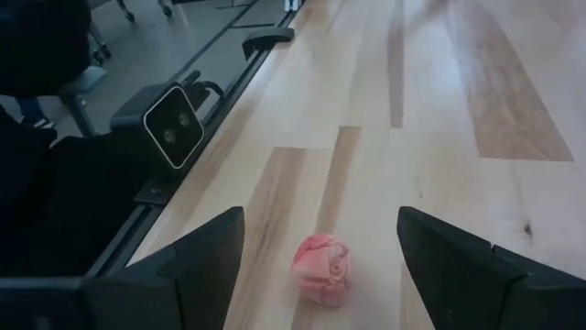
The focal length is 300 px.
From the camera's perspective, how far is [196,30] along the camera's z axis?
292.4 cm

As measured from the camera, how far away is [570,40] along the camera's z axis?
0.824ft

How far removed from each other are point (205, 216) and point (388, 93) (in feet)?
0.551

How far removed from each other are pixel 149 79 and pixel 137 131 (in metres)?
2.474

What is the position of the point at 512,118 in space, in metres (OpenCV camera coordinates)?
(0.143, -0.032, 0.195)

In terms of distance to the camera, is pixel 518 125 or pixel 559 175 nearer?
pixel 559 175

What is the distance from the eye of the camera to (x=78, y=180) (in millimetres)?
476

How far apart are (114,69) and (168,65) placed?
1.779ft

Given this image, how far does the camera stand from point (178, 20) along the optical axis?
10.722ft

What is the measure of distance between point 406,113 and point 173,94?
16.1 cm

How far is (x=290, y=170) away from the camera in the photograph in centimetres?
19.3

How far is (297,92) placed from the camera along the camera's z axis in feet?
0.862

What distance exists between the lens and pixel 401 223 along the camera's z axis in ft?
0.345

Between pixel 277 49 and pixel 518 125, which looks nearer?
pixel 518 125

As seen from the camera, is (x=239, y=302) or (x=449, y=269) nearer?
(x=449, y=269)

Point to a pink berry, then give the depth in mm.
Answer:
[321, 269], 117 mm

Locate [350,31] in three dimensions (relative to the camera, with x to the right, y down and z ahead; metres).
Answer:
(0.064, -0.155, 0.340)

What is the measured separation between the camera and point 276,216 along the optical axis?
16.9cm
